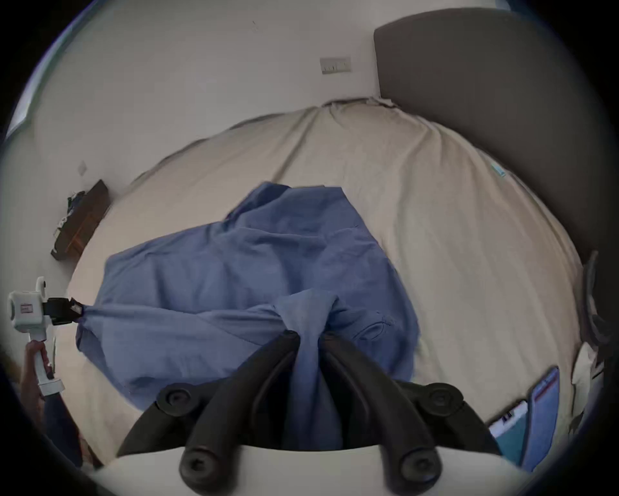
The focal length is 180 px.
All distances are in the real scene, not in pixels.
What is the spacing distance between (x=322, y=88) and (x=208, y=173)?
86.2 centimetres

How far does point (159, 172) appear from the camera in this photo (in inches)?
29.23

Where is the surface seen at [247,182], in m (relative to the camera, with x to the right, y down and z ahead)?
(-0.136, -0.144, 0.369)

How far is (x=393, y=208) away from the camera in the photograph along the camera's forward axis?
24.2 centimetres

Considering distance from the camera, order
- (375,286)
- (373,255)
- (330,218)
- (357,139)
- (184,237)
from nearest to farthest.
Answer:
(375,286), (373,255), (330,218), (184,237), (357,139)

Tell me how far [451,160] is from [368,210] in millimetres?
289

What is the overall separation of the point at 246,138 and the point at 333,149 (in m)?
0.443

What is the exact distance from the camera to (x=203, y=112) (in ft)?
2.593

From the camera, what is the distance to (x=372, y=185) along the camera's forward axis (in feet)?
0.933

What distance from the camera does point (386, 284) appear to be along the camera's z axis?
0.163 metres

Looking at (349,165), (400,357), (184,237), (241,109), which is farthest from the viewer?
(241,109)

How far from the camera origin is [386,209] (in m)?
0.244

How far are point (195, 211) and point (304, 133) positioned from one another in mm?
409

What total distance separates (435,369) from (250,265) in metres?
0.218

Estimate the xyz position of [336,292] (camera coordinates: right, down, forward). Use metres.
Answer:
(0.025, 0.041, 0.167)

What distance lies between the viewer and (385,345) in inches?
4.85

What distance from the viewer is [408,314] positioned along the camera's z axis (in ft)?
0.468

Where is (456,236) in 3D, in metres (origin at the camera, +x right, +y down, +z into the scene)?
(0.196, -0.016, 0.193)

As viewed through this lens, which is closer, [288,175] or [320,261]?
[320,261]

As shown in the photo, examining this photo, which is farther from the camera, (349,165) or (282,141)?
(282,141)

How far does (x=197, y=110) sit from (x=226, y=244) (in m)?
1.142

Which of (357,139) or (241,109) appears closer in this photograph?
(357,139)

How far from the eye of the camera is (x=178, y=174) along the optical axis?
22.70 inches
